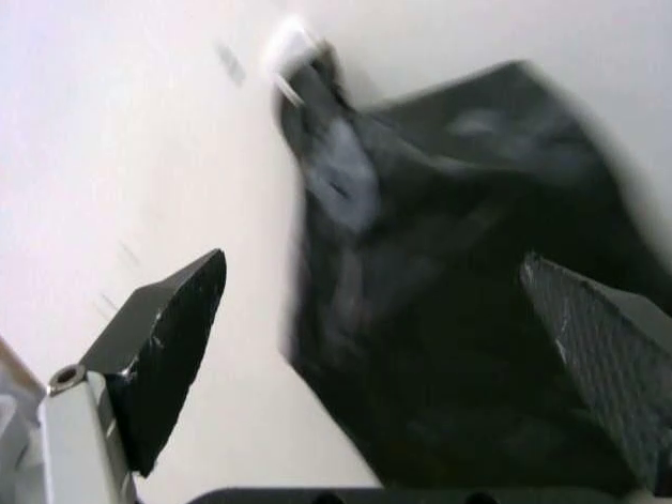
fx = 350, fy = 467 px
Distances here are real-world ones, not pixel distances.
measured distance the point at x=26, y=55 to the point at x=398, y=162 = 19.0 inches.
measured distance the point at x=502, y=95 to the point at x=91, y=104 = 18.0 inches.
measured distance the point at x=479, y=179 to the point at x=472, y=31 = 3.8 inches.
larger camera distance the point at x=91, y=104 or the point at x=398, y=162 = The point at x=91, y=104.
